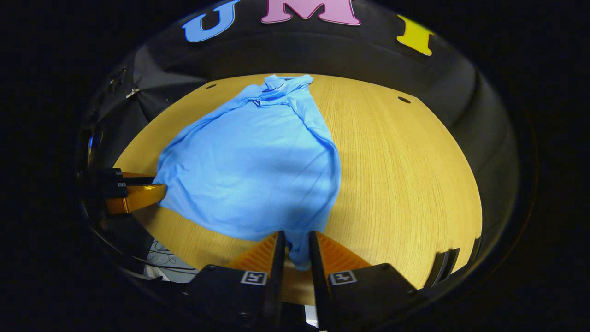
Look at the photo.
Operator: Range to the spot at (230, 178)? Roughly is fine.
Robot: 18 centimeters
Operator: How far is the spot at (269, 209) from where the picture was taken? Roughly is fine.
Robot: 15 centimeters
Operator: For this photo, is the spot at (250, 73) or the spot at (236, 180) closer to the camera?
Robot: the spot at (236, 180)
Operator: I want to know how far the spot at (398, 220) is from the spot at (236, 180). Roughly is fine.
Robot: 20 centimeters
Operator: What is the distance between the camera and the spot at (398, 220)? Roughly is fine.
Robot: 13 centimeters
